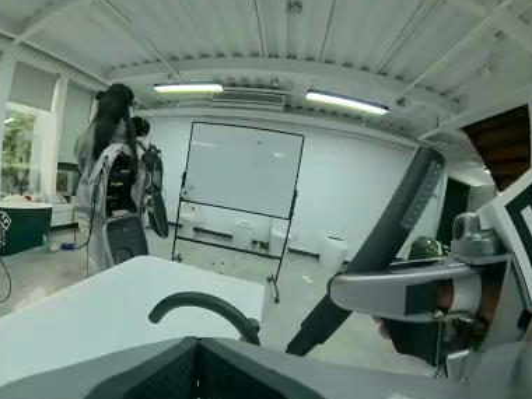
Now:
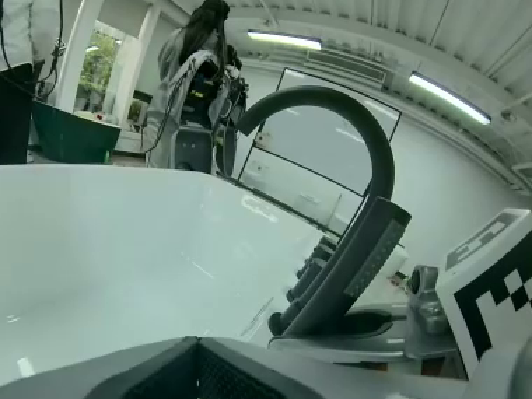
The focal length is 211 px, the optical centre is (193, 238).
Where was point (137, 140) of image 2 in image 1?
[71, 211]
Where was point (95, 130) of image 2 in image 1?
[29, 215]
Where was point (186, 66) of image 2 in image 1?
[101, 163]
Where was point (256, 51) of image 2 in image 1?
[166, 99]
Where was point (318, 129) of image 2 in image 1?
[237, 167]
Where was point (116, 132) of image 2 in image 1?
[49, 211]
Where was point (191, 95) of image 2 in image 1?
[111, 187]
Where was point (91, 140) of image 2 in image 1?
[27, 224]
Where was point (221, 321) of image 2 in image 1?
hidden
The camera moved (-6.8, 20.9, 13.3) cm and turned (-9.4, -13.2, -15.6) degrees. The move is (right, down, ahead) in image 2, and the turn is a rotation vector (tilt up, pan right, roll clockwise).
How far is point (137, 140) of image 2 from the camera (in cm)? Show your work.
Same point in image 1: (71, 211)
Lens distortion: too large to triangulate
Estimated depth ≈ 330.6 cm
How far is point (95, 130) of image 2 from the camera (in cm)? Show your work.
Same point in image 1: (29, 215)
Lens distortion: too large to triangulate
Estimated depth ≈ 222.0 cm
